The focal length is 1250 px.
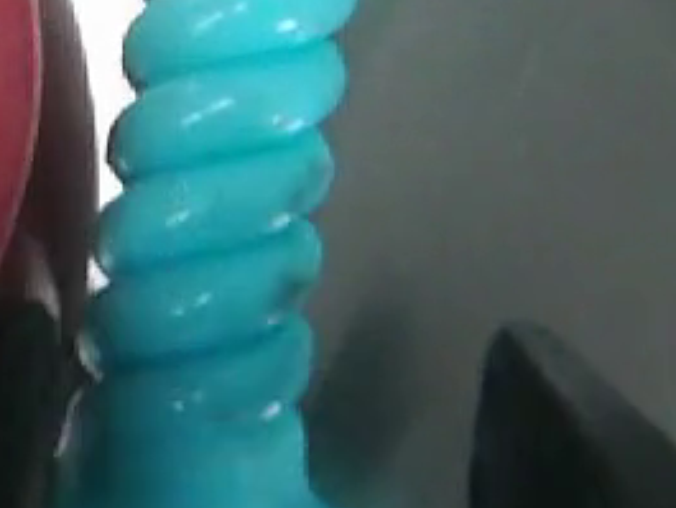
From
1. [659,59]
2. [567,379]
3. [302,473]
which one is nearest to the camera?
[567,379]

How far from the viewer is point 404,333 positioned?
15.6cm

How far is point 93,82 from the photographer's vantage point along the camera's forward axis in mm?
150

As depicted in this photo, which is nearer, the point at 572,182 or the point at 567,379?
the point at 567,379

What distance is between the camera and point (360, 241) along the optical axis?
6.10 inches

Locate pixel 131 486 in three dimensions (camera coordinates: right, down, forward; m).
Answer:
(-0.020, 0.022, 0.124)

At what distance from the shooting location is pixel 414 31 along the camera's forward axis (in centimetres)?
15.5

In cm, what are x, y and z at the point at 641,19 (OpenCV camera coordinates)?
(3.7, -2.9, 15.6)

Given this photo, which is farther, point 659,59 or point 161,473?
point 659,59

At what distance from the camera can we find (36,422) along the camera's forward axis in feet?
0.36

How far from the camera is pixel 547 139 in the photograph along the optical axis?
0.16 metres

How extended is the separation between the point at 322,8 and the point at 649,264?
56mm

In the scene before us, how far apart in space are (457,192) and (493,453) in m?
0.05

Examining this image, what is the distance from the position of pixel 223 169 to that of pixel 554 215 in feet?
0.16

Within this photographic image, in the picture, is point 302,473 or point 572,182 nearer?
point 302,473

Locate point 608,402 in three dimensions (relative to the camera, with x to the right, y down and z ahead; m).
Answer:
(0.021, 0.011, 0.105)

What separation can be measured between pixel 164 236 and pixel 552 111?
0.187 ft

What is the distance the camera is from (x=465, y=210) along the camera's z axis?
15.6cm

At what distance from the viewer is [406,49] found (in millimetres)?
155

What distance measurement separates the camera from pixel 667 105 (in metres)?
0.16

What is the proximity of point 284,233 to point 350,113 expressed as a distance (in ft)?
0.10

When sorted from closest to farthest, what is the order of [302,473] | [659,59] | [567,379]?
1. [567,379]
2. [302,473]
3. [659,59]
